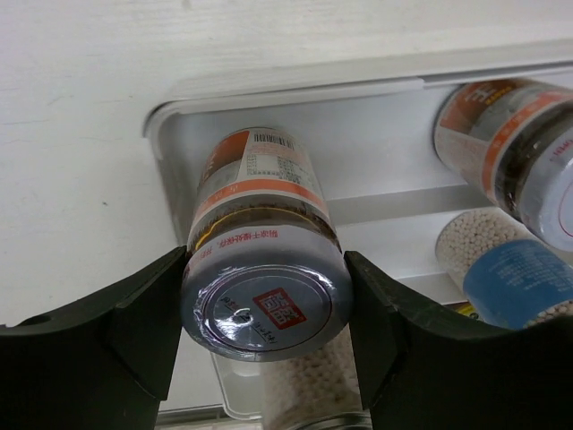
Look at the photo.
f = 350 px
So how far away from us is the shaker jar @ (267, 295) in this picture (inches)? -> 4.4 inches
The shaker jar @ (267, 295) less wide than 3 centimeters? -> No
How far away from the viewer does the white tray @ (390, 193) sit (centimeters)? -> 24.0 centimeters
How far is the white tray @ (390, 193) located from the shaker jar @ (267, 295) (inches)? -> 6.1 inches
